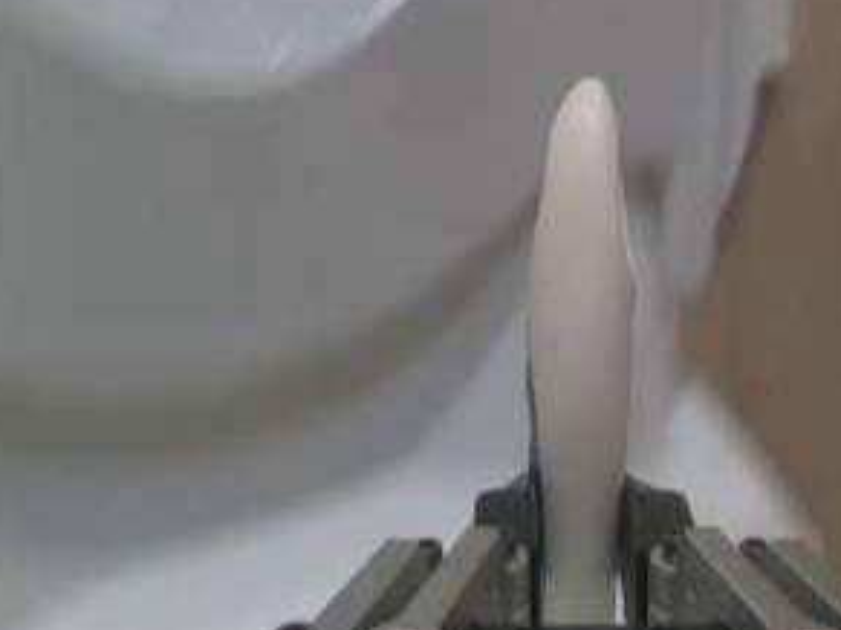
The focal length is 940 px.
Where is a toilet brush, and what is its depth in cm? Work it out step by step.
Location: (582, 342)
Edges: (530, 352), (631, 352)
Apparent size = 631 - 530 = 101 px
Physical size ≈ 2.0 cm
Depth = focal length × physical size / apparent size = 940 × 2.0 / 101 = 18.6 cm
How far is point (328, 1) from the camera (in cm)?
32.6
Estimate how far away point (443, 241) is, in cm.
30.3
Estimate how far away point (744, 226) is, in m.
0.781
